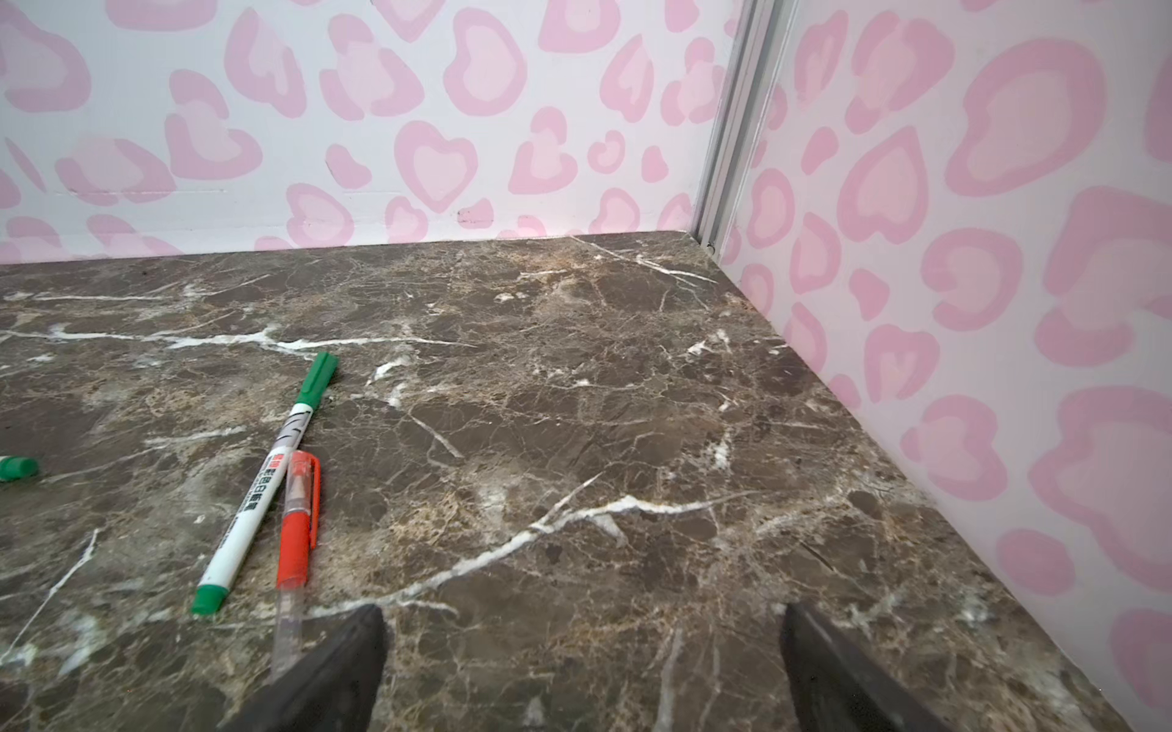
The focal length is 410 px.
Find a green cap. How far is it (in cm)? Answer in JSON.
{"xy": [323, 367], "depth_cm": 25.5}
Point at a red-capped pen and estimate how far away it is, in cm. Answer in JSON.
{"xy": [303, 484], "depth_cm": 20.0}
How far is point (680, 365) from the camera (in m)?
0.30
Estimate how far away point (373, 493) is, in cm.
20.8
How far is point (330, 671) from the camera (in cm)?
7.4
